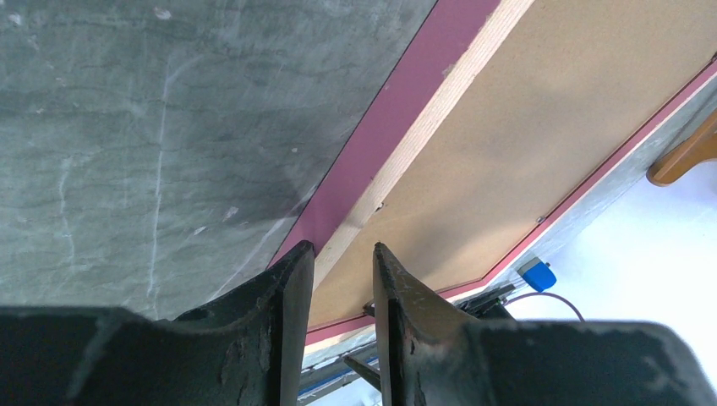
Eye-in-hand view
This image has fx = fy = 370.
In camera coordinates, pixel (412, 173) has a depth of 17.6 centimetres.
Of pixel (539, 301) and pixel (412, 20), nearest the camera position is pixel (412, 20).
Relative to the camera, pixel (148, 48) sits at a depth of 8.2 centimetres.
The camera is separated from pixel (227, 30) by 8.8 centimetres.
